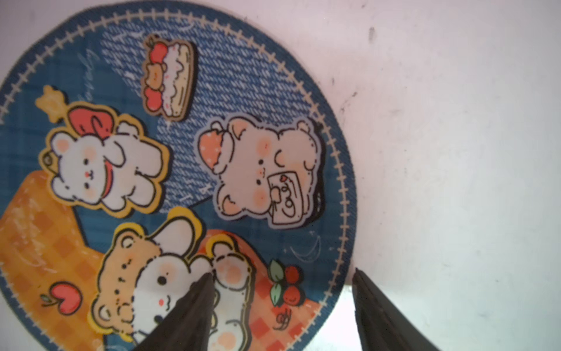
- forward TCP travel left to the blue coaster @ column 182, row 182: 2.0 cm.
- the blue coaster @ column 182, row 182 left or right of hand: Left.
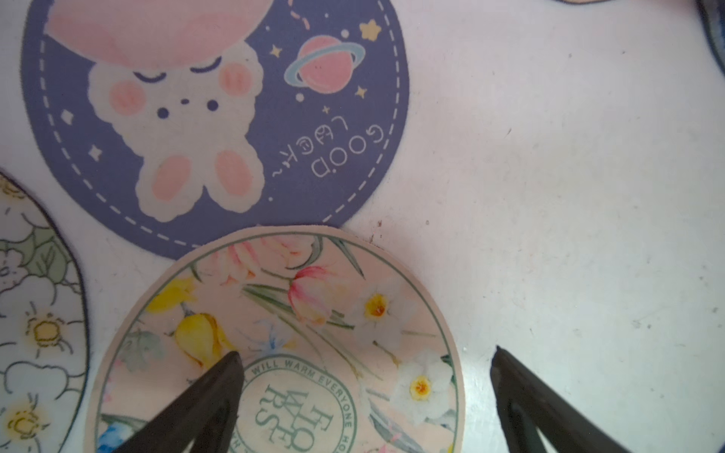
- forward TCP travel left to the floral tulip coaster @ column 282, row 305: 3.2 cm.
- the floral tulip coaster @ column 282, row 305 left or right of hand: Left.
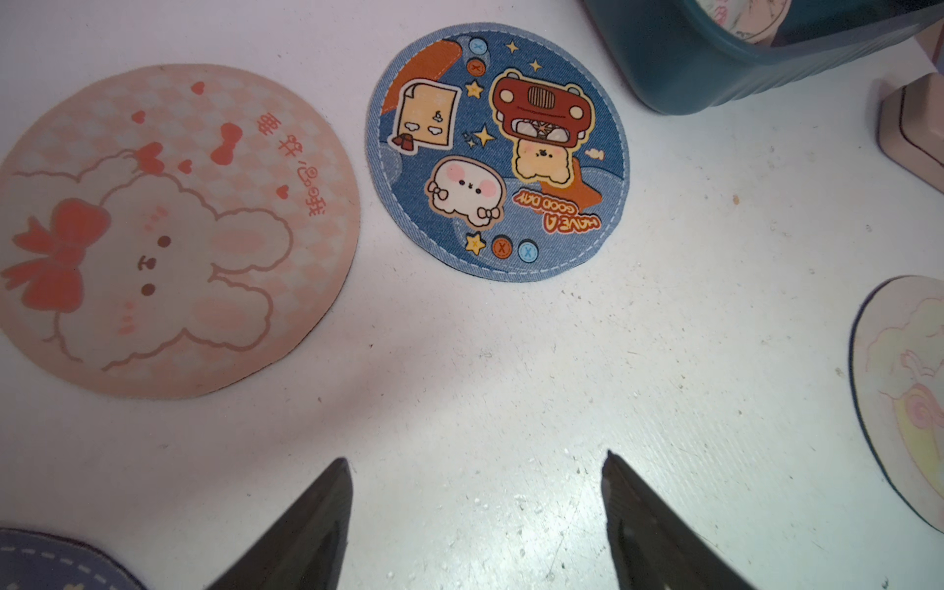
- forward TCP travel left to the pink bunny coaster @ column 167, row 229: 11.0 cm.
- the pink bunny coaster @ column 167, row 229 left or right of hand: Left.
